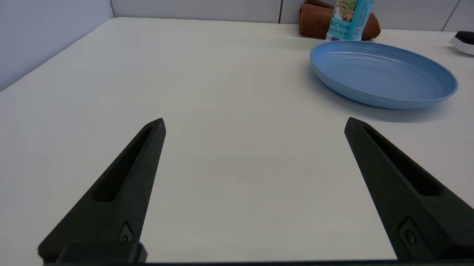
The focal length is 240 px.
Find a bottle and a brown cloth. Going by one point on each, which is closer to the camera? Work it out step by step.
Bottle: pixel (351, 14), depth ~ 42.9 cm
Brown cloth: pixel (316, 10), depth ~ 51.2 cm
Compare the depths: 42.9 < 51.2
Answer: bottle
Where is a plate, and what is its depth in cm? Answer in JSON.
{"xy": [377, 73], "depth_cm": 39.3}
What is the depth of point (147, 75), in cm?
36.5
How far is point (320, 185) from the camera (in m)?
0.219
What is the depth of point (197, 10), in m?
0.575
